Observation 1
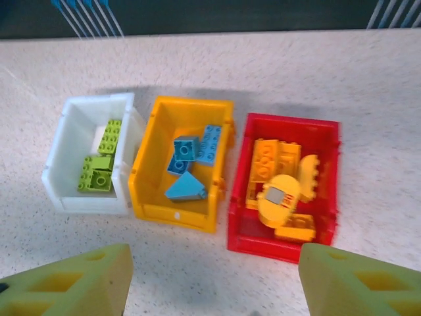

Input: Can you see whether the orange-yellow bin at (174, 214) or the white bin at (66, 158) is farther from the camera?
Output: Depth comparison of the orange-yellow bin at (174, 214) and the white bin at (66, 158): the farther is the white bin.
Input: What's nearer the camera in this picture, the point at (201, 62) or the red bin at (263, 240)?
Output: Out of the point at (201, 62) and the red bin at (263, 240), closest to the camera is the red bin at (263, 240).
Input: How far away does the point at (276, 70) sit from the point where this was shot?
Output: The image puts the point at (276, 70) at a depth of 47.1 cm.
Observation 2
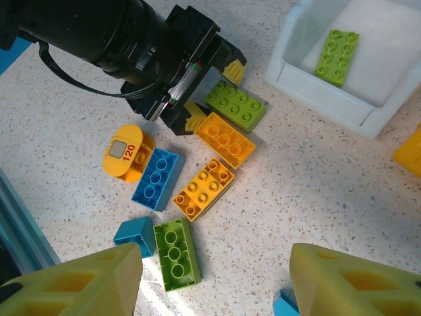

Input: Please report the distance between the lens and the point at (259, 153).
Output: The point at (259, 153) is at a depth of 28.0 cm.
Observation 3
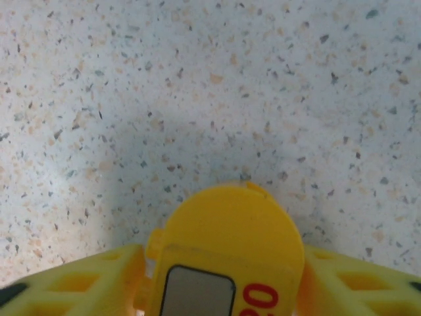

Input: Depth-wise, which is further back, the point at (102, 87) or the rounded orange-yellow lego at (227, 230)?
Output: Comparing the rounded orange-yellow lego at (227, 230) and the point at (102, 87), the more distant object is the point at (102, 87).
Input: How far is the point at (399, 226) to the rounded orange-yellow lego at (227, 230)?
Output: The actual distance between the point at (399, 226) and the rounded orange-yellow lego at (227, 230) is close to 6.8 cm.
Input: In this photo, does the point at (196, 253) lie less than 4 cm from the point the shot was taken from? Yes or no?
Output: No.
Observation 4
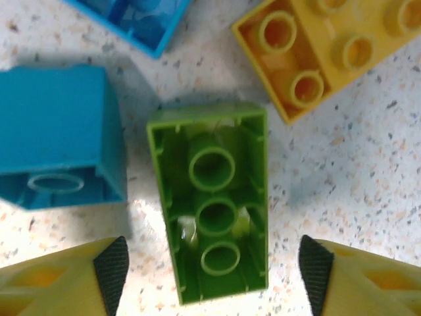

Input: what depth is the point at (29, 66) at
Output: In camera coordinates, the point at (29, 66) has a depth of 7.5 cm.
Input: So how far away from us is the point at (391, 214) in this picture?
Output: Along the camera's viewing axis, the point at (391, 214) is 11.7 cm out.
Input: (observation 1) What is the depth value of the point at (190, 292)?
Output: Relative to the camera, the point at (190, 292) sits at a depth of 34.8 cm.
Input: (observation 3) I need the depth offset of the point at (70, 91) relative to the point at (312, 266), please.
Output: How much farther the point at (70, 91) is than the point at (312, 266) from the camera: 3.5 cm.
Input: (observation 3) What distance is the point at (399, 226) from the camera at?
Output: The camera's distance to the point at (399, 226) comes out to 9.2 cm.
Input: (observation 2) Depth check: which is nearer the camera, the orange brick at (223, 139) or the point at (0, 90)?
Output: When the orange brick at (223, 139) and the point at (0, 90) are compared by distance to the camera, the closer is the orange brick at (223, 139).
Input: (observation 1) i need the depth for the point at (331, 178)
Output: In camera coordinates, the point at (331, 178) has a depth of 30.3 cm.
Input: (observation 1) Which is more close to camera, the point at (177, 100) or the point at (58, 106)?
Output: The nearer to the camera, of the point at (177, 100) and the point at (58, 106), is the point at (177, 100).
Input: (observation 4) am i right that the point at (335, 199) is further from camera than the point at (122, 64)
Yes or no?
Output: Yes.
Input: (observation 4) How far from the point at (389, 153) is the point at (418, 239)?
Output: The point at (418, 239) and the point at (389, 153) are 5.4 cm apart.
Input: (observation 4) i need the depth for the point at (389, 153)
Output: Looking through the camera, the point at (389, 153) is about 10.5 cm away.
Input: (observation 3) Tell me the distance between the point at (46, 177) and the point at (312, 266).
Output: In the real scene, the point at (46, 177) and the point at (312, 266) are separated by 10.8 cm, point to point.
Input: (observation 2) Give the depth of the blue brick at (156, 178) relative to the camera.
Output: The blue brick at (156, 178) appears at a camera distance of 28.2 cm.
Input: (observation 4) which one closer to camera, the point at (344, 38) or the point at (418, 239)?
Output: Comparing how far the point at (344, 38) and the point at (418, 239) are from the camera, the nearer is the point at (344, 38).
